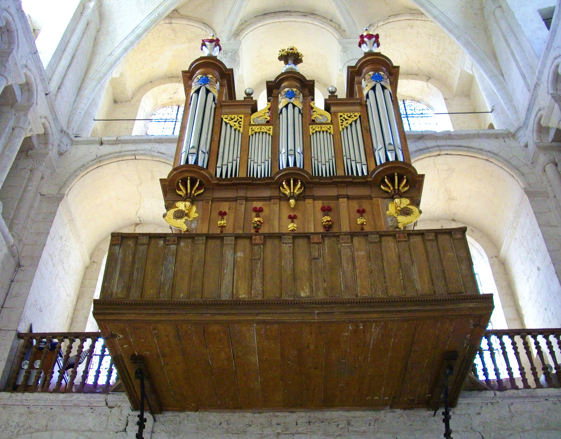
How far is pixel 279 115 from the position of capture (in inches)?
363

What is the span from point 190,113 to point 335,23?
21.8 ft

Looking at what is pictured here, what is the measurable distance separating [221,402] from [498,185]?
22.6 feet

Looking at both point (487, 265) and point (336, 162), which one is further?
point (487, 265)

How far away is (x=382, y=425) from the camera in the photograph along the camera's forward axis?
7.11 metres

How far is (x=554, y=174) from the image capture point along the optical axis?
392 inches

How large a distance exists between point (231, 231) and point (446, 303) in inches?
113

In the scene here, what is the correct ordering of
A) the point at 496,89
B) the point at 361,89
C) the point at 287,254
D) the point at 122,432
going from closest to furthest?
the point at 287,254 → the point at 122,432 → the point at 361,89 → the point at 496,89

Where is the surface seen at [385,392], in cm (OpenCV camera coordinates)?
(120, 198, 676)

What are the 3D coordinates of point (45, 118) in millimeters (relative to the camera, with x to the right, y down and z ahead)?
(-4102, -1756, 10336)

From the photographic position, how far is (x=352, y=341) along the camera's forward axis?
604 cm

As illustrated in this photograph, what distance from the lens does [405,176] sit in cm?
773

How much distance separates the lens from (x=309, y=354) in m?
6.20

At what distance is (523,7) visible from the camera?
1167 cm

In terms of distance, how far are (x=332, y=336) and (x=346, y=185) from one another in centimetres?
256

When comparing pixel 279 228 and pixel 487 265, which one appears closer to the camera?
pixel 279 228

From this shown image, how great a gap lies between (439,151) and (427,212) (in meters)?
1.63

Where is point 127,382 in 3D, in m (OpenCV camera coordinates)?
(-1.71, 1.81, 6.59)

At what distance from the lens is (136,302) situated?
579cm

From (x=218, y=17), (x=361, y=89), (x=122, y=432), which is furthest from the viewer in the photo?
(x=218, y=17)

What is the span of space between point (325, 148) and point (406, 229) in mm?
2038

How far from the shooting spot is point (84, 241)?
1159cm

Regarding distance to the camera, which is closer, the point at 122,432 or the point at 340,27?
the point at 122,432
